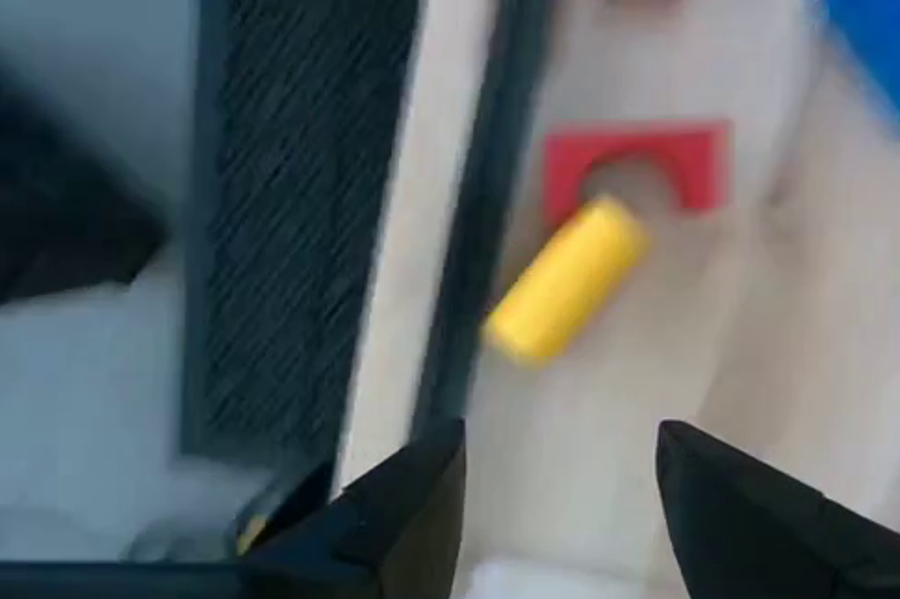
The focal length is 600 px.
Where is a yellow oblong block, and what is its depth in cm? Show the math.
Location: (596, 249)
Opposite edges: (508, 355), (627, 210)
Apparent span = √((627 - 508)² + (355 - 210)²) = 188 px
Actual span ≈ 6.7 cm
Distance = focal length · actual span / apparent span = 600 · 6.7 / 188 = 21.4 cm
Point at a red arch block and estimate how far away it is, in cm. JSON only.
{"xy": [681, 147], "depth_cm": 20.9}
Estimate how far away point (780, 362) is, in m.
0.25
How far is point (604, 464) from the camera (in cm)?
25.8
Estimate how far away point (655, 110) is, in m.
0.23
